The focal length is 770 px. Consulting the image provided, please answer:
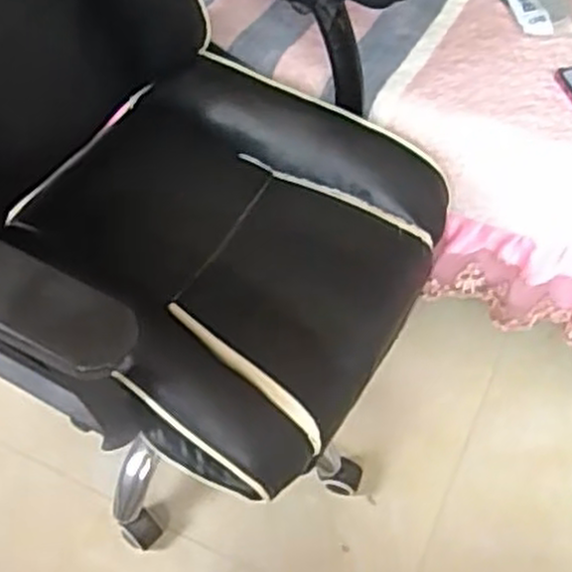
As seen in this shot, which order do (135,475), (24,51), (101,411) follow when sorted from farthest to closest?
(135,475), (24,51), (101,411)

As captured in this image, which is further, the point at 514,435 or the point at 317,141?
the point at 514,435

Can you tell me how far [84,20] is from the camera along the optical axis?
907 mm

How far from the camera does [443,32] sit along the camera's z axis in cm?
114.3

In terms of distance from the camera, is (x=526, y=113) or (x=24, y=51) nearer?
(x=24, y=51)

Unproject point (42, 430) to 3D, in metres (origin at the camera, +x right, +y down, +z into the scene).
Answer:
(-0.385, 0.228, 1.281)

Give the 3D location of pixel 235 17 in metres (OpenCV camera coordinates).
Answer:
(-0.077, -0.418, 1.181)

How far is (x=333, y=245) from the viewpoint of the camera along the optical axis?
0.922 m

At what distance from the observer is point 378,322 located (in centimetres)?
84.9

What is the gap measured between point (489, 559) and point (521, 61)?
0.735m

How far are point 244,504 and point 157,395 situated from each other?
498 millimetres

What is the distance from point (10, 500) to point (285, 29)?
82.7 centimetres

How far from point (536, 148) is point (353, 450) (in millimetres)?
567

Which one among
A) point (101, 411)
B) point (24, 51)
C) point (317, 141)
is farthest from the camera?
point (317, 141)

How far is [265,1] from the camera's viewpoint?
3.820 feet

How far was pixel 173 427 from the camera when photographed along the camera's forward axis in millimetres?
757

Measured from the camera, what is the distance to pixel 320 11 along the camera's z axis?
929 mm

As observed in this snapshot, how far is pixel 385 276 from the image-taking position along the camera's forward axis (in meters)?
0.892

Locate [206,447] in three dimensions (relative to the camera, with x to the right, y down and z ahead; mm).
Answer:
(-75, 154, 759)

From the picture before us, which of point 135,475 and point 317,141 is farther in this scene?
point 135,475

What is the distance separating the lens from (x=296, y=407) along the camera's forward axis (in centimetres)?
80.0

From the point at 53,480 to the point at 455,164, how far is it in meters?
0.776

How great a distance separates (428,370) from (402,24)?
600 millimetres
